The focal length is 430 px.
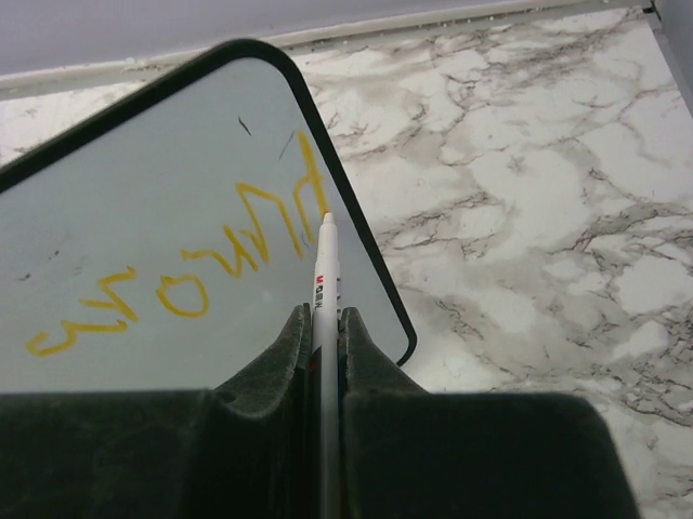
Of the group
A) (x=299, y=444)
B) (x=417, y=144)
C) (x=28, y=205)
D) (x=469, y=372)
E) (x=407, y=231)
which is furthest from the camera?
(x=417, y=144)

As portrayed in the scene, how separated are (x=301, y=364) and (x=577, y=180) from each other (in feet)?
1.02

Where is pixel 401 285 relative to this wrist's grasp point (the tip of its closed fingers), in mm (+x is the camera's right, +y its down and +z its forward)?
(44, -2, 166)

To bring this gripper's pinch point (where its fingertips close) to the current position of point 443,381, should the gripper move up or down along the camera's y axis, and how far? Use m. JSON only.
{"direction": "down", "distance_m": 0.060}

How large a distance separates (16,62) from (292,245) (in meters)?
0.51

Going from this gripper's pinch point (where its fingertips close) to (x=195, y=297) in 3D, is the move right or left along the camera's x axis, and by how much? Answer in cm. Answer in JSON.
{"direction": "left", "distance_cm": 5.8}

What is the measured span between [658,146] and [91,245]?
0.39 meters

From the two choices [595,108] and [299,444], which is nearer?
[299,444]

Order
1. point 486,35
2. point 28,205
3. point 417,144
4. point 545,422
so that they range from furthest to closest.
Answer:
point 486,35
point 417,144
point 28,205
point 545,422

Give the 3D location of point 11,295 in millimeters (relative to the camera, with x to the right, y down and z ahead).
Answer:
(-115, 11, 143)

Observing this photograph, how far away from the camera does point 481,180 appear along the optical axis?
340 mm

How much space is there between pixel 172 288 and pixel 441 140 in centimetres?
26.9

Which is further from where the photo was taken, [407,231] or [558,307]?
[407,231]

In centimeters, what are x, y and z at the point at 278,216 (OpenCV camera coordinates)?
(-2.8, -1.8, 16.7)

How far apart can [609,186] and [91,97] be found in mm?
501

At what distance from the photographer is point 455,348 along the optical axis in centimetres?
29.3

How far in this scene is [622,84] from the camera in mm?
359

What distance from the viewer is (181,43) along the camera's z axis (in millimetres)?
458

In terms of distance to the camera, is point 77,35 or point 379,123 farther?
point 77,35

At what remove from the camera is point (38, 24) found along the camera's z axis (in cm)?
43.4

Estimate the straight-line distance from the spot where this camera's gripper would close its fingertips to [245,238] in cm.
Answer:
4.9

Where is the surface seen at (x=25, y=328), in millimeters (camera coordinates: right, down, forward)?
(-118, 24, 152)

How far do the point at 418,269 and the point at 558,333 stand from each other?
0.10m

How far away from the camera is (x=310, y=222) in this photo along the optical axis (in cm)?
17.5

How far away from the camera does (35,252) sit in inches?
5.44

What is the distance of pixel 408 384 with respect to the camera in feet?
0.28

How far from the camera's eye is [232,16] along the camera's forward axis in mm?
436
